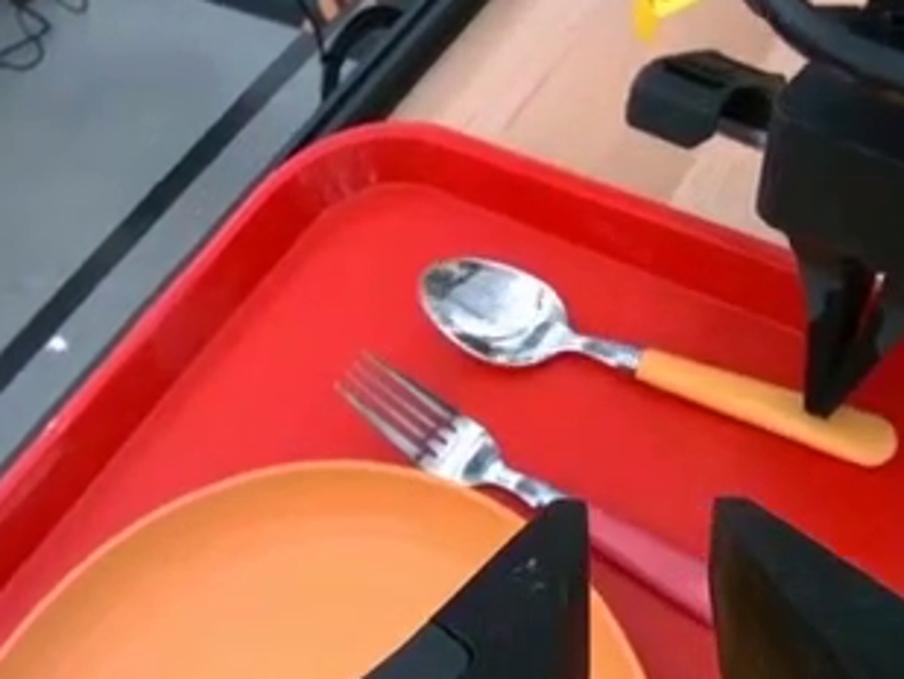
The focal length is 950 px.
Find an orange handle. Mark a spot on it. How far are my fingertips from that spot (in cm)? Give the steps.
Where the fingertips would meet: pixel (651, 555), depth ≈ 11.0 cm
Orange handle: pixel (852, 437), depth ≈ 34.1 cm
Forward = object depth - fingertip depth = 34.1 - 11.0 = 23.1 cm
Right of the fingertips ≈ 9.4 cm
Down from the fingertips ≈ -0.2 cm
Total distance = √(forward² + right² + down²) = √(23.1² + 9.4² + (-0.2)²) = 24.9 cm
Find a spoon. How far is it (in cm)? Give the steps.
Pixel: (492, 305)
Opposite edges: (423, 283), (876, 465)
Span in the image = √((876 - 423)² + (465 - 283)²) = 488 px
Physical span ≈ 19.6 cm
Distance = focal length · physical span / span in the image = 950 · 19.6 / 488 = 38.2 cm
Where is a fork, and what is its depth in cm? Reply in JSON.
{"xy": [449, 443], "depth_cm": 37.3}
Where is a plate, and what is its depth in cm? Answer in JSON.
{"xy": [273, 583], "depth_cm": 34.8}
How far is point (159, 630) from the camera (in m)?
0.343
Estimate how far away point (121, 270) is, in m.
1.818
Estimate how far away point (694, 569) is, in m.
0.333
